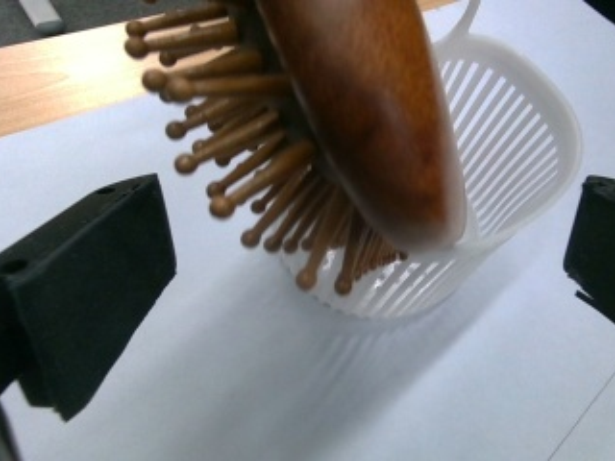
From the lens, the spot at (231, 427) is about 183 mm away.
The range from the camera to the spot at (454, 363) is 211 mm.
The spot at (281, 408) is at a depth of 189 mm.
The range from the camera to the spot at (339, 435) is 187 mm.
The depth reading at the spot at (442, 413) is 197 mm.
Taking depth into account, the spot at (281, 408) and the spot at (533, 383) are 133 mm apart.
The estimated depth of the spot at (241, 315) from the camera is 209 mm.
